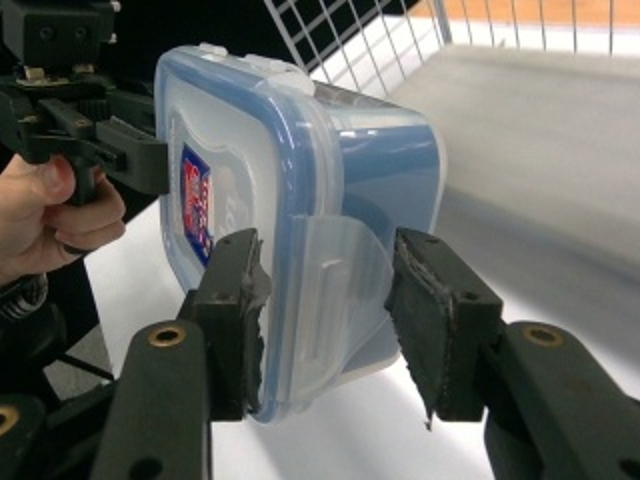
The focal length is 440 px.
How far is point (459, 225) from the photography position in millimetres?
308

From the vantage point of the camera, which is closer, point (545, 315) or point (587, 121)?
point (545, 315)

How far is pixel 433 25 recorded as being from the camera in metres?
0.491

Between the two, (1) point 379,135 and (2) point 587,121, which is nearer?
(1) point 379,135

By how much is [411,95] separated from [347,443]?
0.306m

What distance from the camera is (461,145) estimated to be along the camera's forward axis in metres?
0.337

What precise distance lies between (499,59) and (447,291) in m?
0.375

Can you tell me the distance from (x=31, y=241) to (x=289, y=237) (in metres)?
0.231

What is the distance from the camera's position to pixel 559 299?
246 mm

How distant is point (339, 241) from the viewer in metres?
0.096

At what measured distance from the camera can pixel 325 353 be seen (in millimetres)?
111

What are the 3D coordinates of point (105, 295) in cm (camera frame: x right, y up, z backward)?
(-22.8, -5.8, -44.5)

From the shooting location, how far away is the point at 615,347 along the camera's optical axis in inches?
8.67

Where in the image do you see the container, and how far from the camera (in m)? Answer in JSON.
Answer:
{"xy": [347, 141], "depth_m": 0.096}

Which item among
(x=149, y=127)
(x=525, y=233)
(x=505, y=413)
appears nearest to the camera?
(x=505, y=413)

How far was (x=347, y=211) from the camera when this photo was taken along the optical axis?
0.098 m

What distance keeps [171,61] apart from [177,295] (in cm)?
27.0

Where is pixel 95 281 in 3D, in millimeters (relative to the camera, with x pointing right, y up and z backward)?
(-252, -46, -469)
